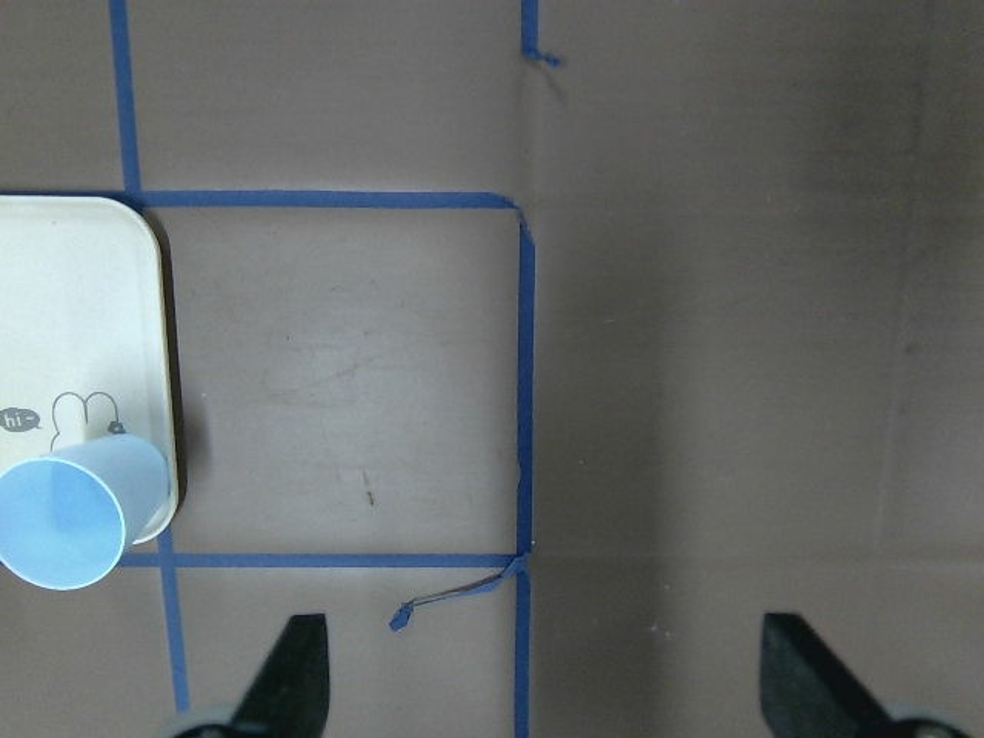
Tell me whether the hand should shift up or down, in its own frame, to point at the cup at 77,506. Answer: Down.
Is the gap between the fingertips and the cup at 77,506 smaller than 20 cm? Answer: No.
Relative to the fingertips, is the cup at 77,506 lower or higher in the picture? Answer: Higher.
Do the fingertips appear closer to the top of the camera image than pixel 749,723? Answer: Yes.
